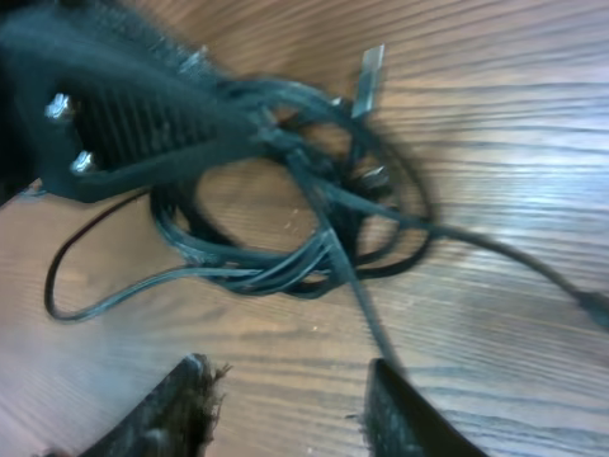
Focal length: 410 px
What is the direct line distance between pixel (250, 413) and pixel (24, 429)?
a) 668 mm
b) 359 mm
b
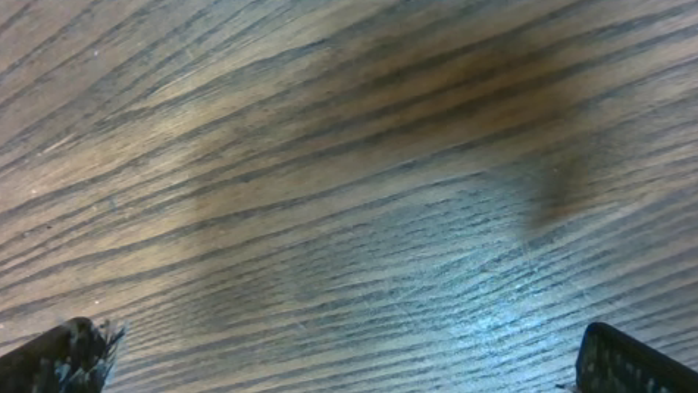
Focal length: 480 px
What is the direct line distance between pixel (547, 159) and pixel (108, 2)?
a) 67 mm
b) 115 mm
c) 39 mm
b
